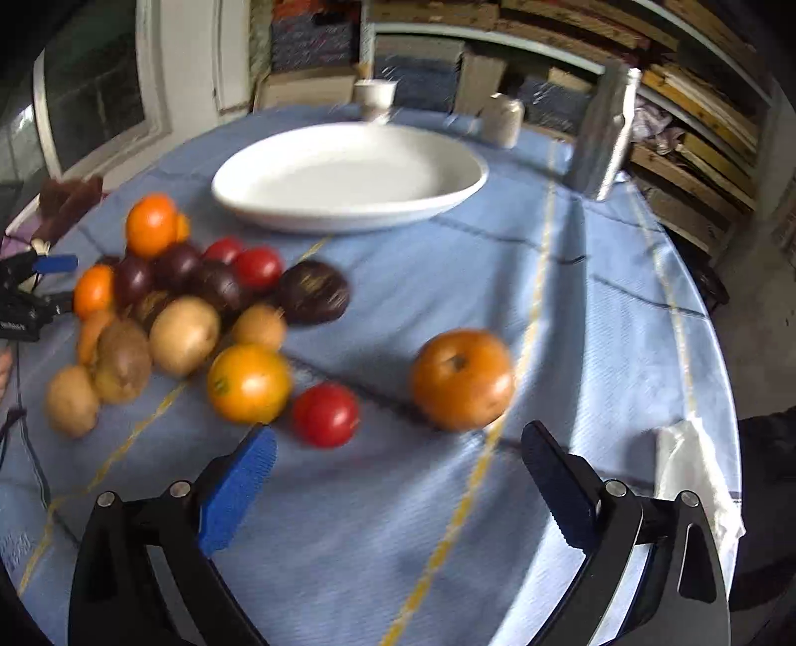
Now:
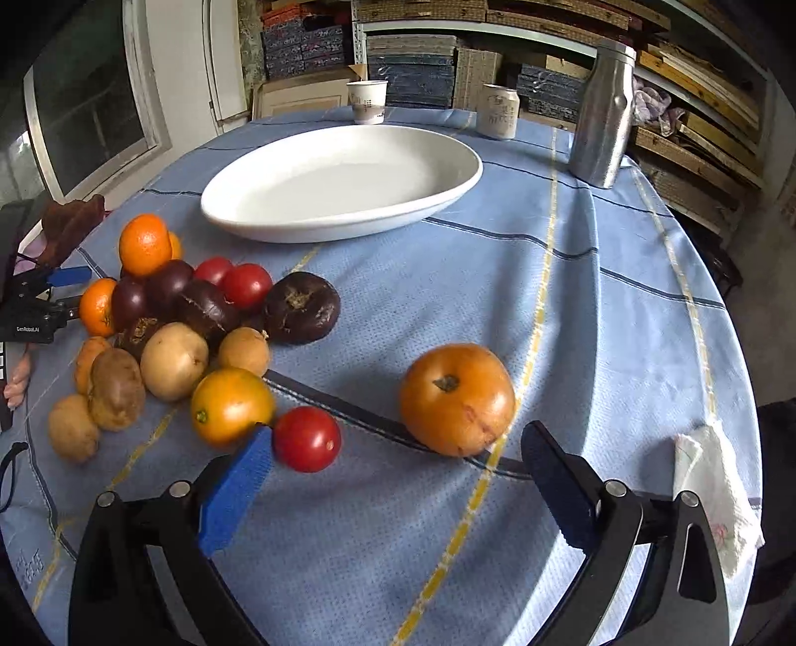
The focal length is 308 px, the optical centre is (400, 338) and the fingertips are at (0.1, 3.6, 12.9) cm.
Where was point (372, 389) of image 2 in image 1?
[377, 373]
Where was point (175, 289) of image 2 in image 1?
[183, 269]
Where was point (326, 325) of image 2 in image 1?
[338, 310]
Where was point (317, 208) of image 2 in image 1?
[327, 199]
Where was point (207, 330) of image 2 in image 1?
[220, 308]
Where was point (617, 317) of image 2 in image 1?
[606, 320]
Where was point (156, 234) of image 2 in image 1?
[165, 213]
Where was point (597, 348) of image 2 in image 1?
[586, 346]
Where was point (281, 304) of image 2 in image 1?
[295, 287]
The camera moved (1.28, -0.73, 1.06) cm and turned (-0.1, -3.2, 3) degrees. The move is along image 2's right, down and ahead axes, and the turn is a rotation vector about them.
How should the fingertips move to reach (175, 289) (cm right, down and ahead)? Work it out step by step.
Match in image 1: (183, 269)
Lens distortion: too large to triangulate
Estimated depth ≈ 15.3 cm
Right of the camera ≈ -14.1 cm
Down from the camera ≈ -3.1 cm
Offset = (right, down, depth) − fingertips = (-14.1, -3.1, 15.3) − (0.1, 3.6, 12.9) = (-14.2, -6.7, 2.4) cm
Is that point where the fingertips would close? no
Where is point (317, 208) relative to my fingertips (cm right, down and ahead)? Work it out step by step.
Match in image 1: (327, 199)
Lens distortion: small
With the camera's turn undone = (327, 199) rotated by (0.1, 3.2, -3) degrees = (338, 204)
Shift in x = 338 − 317 = 21 px
Pixels from centre = 338 − 400 = -62 px
Depth = (focal length × move right − pixels from centre × move ahead) ÷ shift = (308 × 1.28 − (-62) × 1.06) ÷ 21 = (394.24 − (-65.72)) ÷ 21 = 459.96 ÷ 21 = 21.9 cm
Right of the camera ≈ -6.5 cm
Down from the camera ≈ -10.2 cm
Offset = (right, down, depth) − fingertips = (-6.5, -10.2, 21.9) − (0.1, 3.6, 12.9) = (-6.6, -13.8, 9.0) cm
Is that point where the fingertips would close? no
